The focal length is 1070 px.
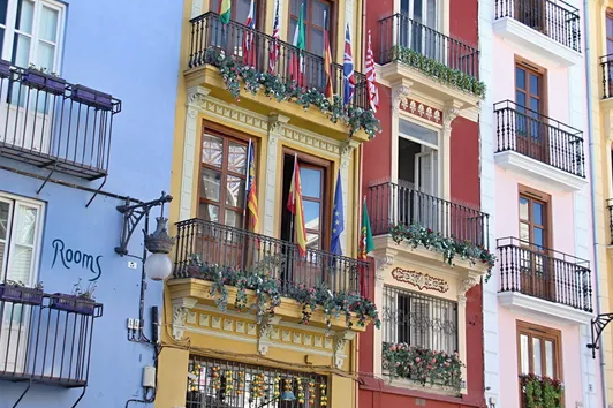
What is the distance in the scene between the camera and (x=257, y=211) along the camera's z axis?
16.7 metres

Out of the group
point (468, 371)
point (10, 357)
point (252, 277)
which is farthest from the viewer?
point (468, 371)

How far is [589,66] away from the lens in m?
24.1

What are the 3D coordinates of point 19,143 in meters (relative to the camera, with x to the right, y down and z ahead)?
(-3.76, -0.79, 14.03)

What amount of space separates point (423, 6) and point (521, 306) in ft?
20.3

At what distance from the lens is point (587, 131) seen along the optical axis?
928 inches

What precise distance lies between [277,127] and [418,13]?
206 inches

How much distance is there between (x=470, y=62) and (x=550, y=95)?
2.82 metres

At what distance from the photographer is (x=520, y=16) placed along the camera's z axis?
23.0 metres

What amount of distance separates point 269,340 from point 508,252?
6.17m

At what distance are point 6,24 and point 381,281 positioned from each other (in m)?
7.68

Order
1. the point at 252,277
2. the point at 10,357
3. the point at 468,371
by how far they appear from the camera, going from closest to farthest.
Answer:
the point at 10,357
the point at 252,277
the point at 468,371

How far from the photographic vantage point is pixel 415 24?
2020cm

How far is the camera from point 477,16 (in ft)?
72.2

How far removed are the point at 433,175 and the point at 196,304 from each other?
6.48 meters

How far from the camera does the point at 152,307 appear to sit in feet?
49.9

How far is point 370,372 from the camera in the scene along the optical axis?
17838 mm

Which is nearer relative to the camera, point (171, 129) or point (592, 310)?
point (171, 129)

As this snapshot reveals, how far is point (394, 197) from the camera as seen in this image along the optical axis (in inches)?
741

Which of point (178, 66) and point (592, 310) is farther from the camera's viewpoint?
point (592, 310)

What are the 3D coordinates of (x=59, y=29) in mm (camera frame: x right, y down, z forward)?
(-3457, -2442, 14984)

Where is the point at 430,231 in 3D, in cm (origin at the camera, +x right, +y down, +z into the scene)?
(219, 48, 1888)

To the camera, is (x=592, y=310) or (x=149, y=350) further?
(x=592, y=310)
